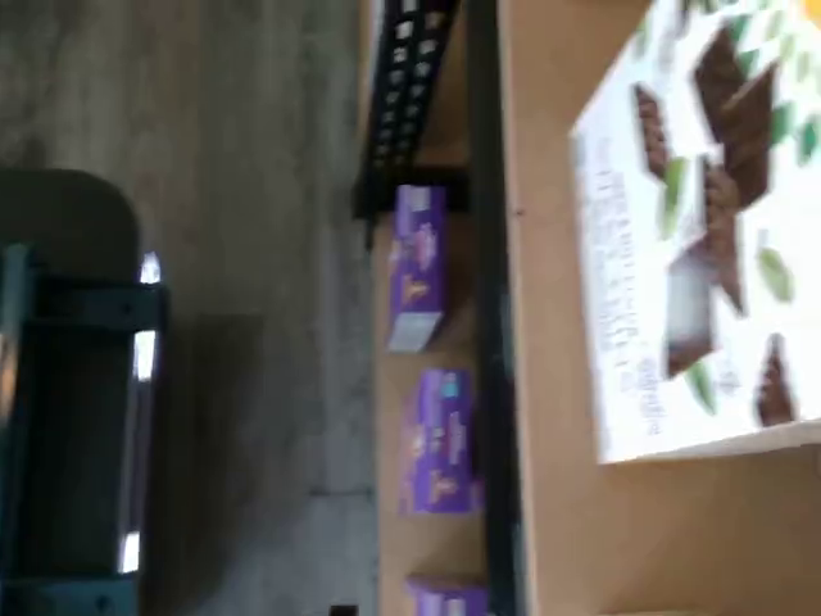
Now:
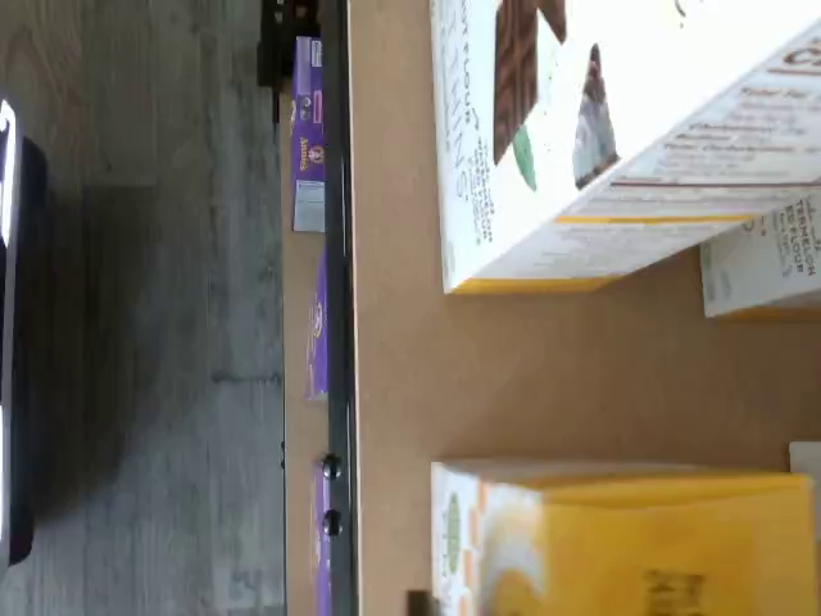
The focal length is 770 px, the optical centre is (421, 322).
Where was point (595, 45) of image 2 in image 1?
[777, 333]
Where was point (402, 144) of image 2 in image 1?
[560, 337]
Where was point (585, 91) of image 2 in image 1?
[768, 363]
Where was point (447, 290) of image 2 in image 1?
[603, 461]
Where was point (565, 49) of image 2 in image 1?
[744, 324]
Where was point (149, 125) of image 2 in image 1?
[255, 257]
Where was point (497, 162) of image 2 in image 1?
[669, 379]
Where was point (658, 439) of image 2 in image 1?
[795, 593]
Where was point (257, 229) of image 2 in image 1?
[350, 350]
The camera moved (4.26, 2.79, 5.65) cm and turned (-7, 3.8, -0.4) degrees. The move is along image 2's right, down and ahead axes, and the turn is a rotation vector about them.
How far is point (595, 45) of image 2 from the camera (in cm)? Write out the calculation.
In image 1: (777, 333)
Lens distortion: small
Without the rotation = (777, 333) rotated by (7, -3.8, 0.4) degrees = (719, 242)
Disparity in y = 242 − 45 = 197 px
Pixels from centre = 242 − 322 = -80 px
Depth = (focal length × move down − pixels from centre × move ahead) ÷ disparity = (770 × 2.79 − (-80) × 5.65) ÷ 197 = (2148.3 − (-452)) ÷ 197 = 2600.3 ÷ 197 = 13.2 cm
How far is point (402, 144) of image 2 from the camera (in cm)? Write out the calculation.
In image 1: (560, 337)
Lens distortion: small
Without the rotation = (560, 337) rotated by (7, -3.8, 0.4) degrees = (509, 244)
Disparity in x = 509 − 402 = 107 px
Pixels from centre = 509 − 421 = 88 px
Depth = (focal length × move right − pixels from centre × move ahead) ÷ disparity = (770 × 4.26 − 88 × 5.65) ÷ 107 = (3280.2 − 497.2) ÷ 107 = 2783 ÷ 107 = 26.0 cm
